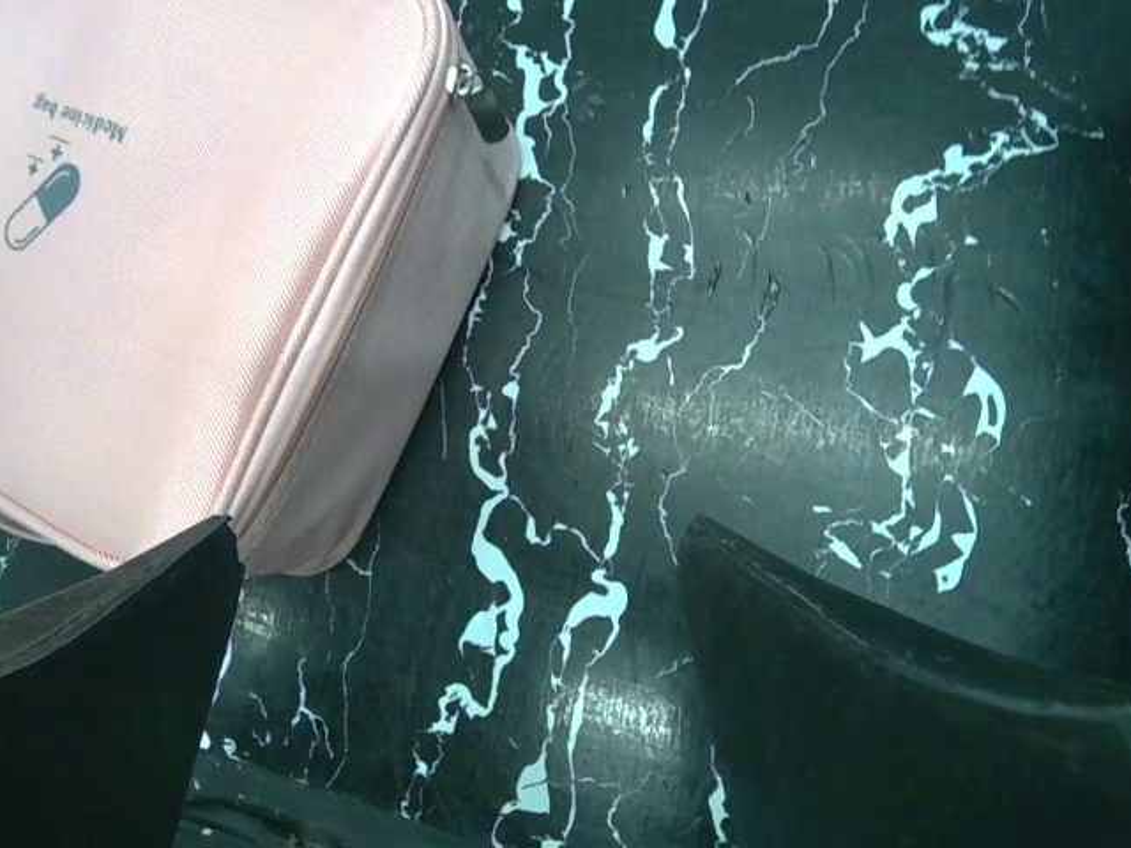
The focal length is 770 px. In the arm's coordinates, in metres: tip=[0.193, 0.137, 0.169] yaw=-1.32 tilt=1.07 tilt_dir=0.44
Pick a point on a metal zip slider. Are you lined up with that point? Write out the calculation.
Metal zip slider: pixel (467, 89)
Where the gripper would land if lowered straight down: (576, 541)
Error right in the picture ≈ -0.013 m
Error up in the picture ≈ 0.141 m
Picture right, in the arm's axes = (cos(yaw), sin(yaw)) = (cos(-1.32), sin(-1.32)) = (0.248, -0.969)
Picture up, in the arm's axes = (-sin(yaw), cos(yaw)) = (0.969, 0.248)
Move = error right × picture right + error up × picture up = -0.013 × (0.248, -0.969) + 0.141 × (0.969, 0.248) = (0.133, 0.048) m
New position = tip + move = (0.193, 0.137) + (0.133, 0.048) = (0.326, 0.185) m
Distance to move = √(0.133² + 0.048²) = 0.141 m
Lined up (within 0.02 m)? 0.141 ≥ 0.02, so no
